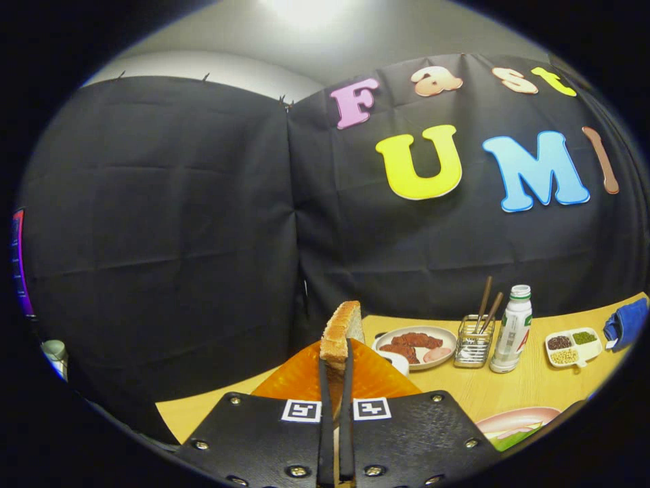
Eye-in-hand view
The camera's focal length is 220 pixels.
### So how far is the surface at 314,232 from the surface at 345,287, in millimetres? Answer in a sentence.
A string stretched from the surface at 314,232 to the surface at 345,287 would measure 321 millimetres.

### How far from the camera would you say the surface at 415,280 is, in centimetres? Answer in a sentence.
The camera is separated from the surface at 415,280 by 73 centimetres.

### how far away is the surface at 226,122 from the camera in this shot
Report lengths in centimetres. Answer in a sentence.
The distance between the lens and the surface at 226,122 is 86 centimetres.

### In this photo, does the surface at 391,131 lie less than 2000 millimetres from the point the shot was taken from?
Yes

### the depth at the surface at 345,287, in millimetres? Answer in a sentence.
From the viewpoint of this photo, the surface at 345,287 is 926 millimetres away.

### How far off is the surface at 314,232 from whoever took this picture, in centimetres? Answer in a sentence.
The z-distance from the camera to the surface at 314,232 is 103 centimetres.

